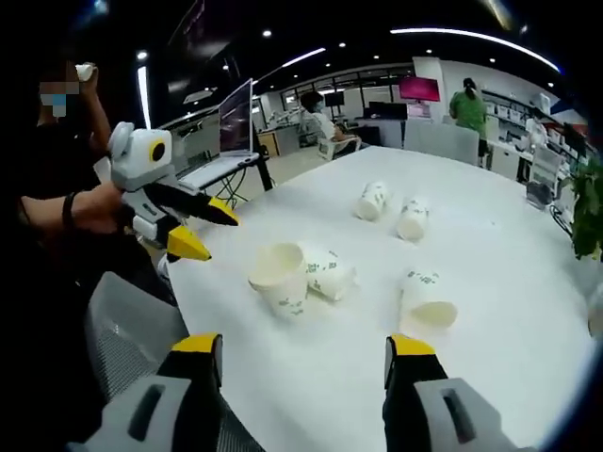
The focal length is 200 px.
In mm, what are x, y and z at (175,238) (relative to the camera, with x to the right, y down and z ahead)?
(-115, -3, 155)

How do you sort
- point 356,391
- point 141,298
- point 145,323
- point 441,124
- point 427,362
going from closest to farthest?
point 427,362, point 356,391, point 145,323, point 141,298, point 441,124

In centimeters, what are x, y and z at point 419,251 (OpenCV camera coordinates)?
(22.0, 1.9, 32.5)

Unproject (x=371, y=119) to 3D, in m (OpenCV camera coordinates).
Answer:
(1.489, -2.626, 3.475)

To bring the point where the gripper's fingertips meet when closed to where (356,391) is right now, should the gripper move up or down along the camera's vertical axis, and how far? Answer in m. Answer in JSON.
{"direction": "down", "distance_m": 0.114}

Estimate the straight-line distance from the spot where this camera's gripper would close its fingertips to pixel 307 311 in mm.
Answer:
160

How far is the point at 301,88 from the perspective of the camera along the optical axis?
4804 mm

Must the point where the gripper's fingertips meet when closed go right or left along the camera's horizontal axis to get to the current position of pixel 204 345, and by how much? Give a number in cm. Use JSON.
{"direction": "left", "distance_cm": 6.1}

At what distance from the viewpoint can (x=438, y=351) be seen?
7.01 inches

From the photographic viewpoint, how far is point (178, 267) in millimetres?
439

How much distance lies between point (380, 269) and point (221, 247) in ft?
1.211

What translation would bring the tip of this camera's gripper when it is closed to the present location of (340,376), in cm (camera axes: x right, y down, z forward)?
(3.4, 10.3, 6.5)

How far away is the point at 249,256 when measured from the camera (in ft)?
1.359

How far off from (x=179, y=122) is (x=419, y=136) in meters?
6.313

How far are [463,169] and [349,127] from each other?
4.252 metres

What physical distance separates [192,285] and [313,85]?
6408 millimetres

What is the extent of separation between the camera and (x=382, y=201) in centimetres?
40.8

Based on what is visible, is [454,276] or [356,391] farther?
[454,276]

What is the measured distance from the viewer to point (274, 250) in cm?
26.1

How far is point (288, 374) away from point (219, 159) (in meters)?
0.777

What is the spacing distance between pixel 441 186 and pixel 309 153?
4.326 meters

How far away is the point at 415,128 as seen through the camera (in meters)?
0.844

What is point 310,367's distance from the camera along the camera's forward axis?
209 mm

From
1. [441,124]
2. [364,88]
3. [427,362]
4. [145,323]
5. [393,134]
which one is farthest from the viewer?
[364,88]

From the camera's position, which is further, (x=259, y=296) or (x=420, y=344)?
(x=259, y=296)

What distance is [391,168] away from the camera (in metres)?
0.710

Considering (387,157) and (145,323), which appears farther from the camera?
(387,157)
